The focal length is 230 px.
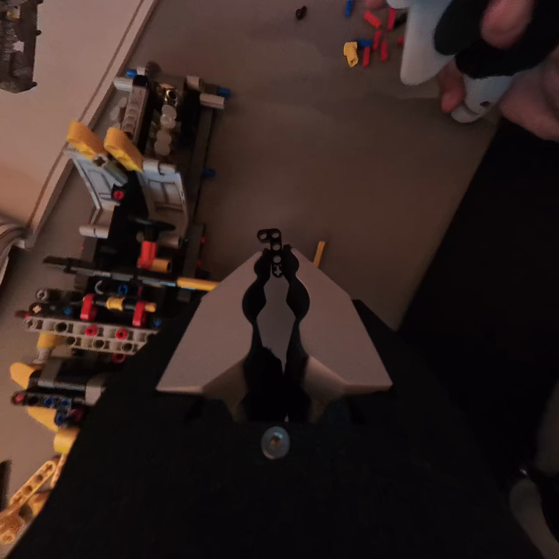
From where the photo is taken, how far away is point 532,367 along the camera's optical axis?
149 millimetres

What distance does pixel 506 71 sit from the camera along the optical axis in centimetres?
10.5

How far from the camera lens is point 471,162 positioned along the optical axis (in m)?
0.18

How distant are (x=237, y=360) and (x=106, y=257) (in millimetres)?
98

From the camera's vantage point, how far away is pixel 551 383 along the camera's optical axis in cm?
14.9

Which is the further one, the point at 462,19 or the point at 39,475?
the point at 39,475

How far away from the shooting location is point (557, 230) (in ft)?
0.53

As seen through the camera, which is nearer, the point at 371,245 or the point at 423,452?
the point at 423,452

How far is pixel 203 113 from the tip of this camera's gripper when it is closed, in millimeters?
117

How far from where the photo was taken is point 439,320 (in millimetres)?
153

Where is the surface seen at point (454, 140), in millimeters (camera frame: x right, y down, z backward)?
(139, -110, -186)

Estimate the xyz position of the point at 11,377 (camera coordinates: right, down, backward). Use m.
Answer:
(-0.168, 0.061, -0.147)

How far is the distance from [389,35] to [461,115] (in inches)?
3.66

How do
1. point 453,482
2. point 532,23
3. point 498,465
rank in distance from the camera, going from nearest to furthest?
point 453,482, point 532,23, point 498,465

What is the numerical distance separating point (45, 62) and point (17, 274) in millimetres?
153

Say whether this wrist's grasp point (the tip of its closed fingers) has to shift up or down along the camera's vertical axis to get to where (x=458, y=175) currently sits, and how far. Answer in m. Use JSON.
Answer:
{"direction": "up", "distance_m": 0.067}

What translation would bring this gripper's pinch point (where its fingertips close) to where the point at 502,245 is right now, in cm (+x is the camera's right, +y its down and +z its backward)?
(15.0, -0.8, -0.5)

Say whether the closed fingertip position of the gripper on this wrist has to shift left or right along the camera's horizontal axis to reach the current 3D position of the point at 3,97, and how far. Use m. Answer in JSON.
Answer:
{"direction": "left", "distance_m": 0.191}

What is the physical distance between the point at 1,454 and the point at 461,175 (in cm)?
36.6

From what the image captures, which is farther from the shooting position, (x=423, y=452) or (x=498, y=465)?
(x=498, y=465)

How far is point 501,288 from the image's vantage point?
15.4 cm

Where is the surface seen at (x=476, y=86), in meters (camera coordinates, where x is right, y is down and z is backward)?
(0.125, -0.122, -0.149)

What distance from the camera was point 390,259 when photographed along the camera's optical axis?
17.3cm

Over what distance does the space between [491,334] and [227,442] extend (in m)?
0.18

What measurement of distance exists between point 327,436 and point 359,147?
0.638ft

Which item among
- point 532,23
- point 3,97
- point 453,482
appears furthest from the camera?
point 3,97

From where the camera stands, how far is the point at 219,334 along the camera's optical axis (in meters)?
0.08
